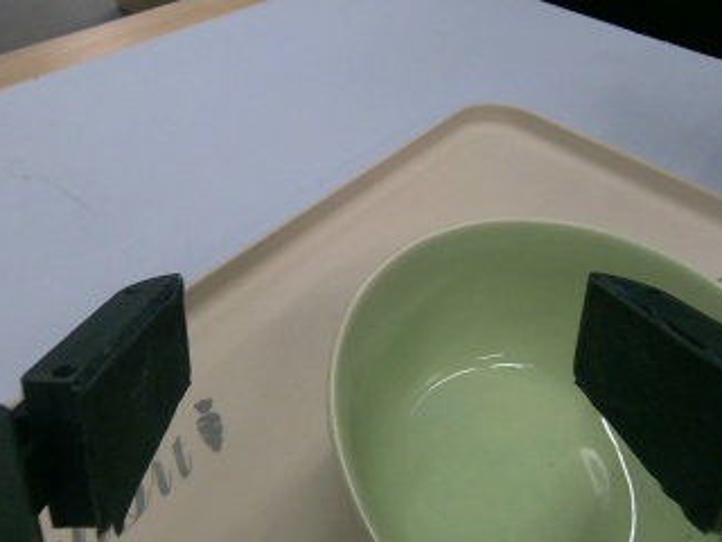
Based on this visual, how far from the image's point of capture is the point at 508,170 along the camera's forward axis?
0.28m

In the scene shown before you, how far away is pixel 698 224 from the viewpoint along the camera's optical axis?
0.856 feet

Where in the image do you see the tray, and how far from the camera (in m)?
(303, 281), 0.215 m

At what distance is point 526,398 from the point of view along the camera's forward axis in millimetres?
181

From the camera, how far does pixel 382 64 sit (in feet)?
1.16

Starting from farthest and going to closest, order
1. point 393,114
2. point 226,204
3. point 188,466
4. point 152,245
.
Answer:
point 393,114
point 226,204
point 152,245
point 188,466

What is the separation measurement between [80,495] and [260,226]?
183mm

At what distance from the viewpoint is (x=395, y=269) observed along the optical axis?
5.61 inches

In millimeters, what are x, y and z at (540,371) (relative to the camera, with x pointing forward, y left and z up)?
(180, -64, -36)

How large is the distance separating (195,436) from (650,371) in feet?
0.46

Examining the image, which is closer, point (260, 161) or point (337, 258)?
point (337, 258)

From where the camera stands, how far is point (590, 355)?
0.323 ft

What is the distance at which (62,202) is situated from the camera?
23.6 centimetres

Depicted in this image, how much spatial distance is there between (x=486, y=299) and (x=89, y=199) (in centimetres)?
19.8

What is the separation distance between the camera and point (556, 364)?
0.18 m

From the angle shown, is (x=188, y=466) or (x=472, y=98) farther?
(x=472, y=98)

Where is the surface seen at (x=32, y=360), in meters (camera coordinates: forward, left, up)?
(0.179, 0.126, -0.034)

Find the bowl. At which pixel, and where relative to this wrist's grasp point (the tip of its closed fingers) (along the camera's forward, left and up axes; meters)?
[461,407], offset (0.066, -0.034, -0.042)

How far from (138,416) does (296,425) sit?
106mm
